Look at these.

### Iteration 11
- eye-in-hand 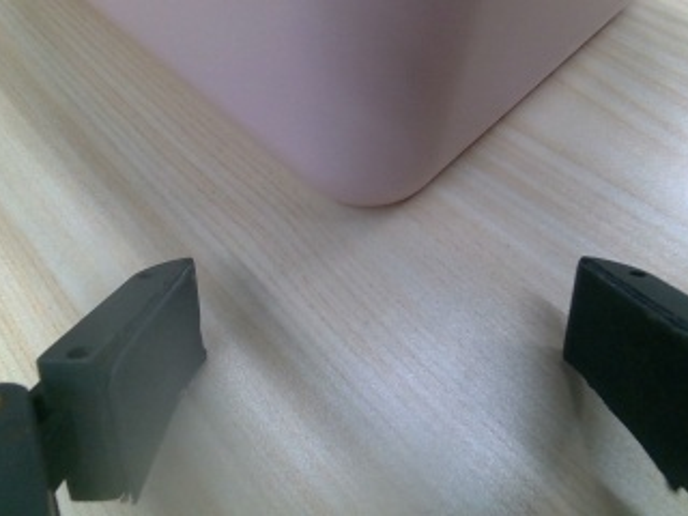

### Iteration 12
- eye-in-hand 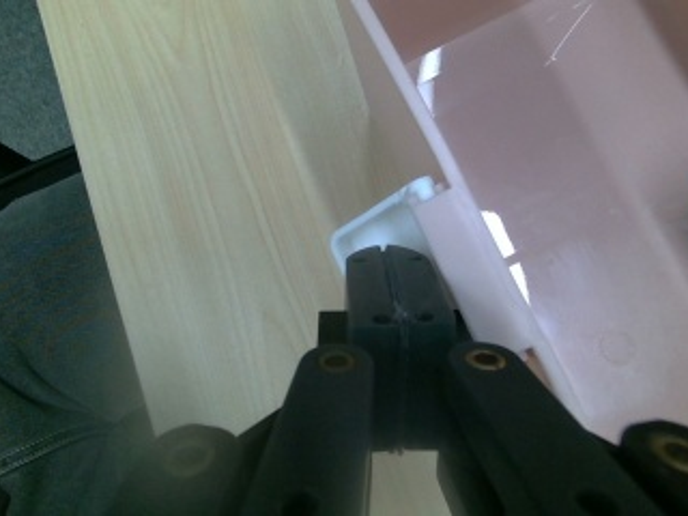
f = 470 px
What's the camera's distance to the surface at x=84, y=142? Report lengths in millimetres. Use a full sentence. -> The distance from the camera to the surface at x=84, y=142 is 247 millimeters.
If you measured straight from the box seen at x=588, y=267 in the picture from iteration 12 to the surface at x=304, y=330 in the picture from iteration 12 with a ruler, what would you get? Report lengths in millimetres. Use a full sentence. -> The box seen at x=588, y=267 in the picture from iteration 12 and the surface at x=304, y=330 in the picture from iteration 12 are 127 millimeters apart.
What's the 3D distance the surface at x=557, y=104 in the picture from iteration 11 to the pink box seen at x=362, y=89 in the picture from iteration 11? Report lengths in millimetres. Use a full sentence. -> The distance separating the surface at x=557, y=104 in the picture from iteration 11 and the pink box seen at x=362, y=89 in the picture from iteration 11 is roughly 100 millimeters.
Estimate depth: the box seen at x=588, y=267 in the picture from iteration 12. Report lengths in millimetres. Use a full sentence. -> The estimated depth of the box seen at x=588, y=267 in the picture from iteration 12 from the camera is 198 millimeters.
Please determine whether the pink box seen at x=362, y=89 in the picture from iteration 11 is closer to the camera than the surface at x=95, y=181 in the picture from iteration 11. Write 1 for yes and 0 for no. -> 1
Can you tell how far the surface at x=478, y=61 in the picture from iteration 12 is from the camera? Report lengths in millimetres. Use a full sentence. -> The distance from the camera to the surface at x=478, y=61 in the picture from iteration 12 is 211 millimeters.
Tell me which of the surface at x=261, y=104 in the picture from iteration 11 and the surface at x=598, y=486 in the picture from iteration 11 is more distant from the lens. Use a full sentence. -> Ranking the surface at x=261, y=104 in the picture from iteration 11 and the surface at x=598, y=486 in the picture from iteration 11 by depth, the farther comes out as the surface at x=261, y=104 in the picture from iteration 11.
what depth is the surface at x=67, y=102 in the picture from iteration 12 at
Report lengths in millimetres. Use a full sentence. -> Looking through the camera, the surface at x=67, y=102 in the picture from iteration 12 is about 251 millimeters away.
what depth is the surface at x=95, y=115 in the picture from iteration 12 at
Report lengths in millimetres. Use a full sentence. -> Seen from the camera, the surface at x=95, y=115 in the picture from iteration 12 lies at a depth of 247 millimeters.
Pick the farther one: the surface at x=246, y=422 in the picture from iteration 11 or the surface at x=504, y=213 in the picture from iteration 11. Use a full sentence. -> Checking the surface at x=246, y=422 in the picture from iteration 11 against the surface at x=504, y=213 in the picture from iteration 11, the farther from the camera turns out to be the surface at x=504, y=213 in the picture from iteration 11.
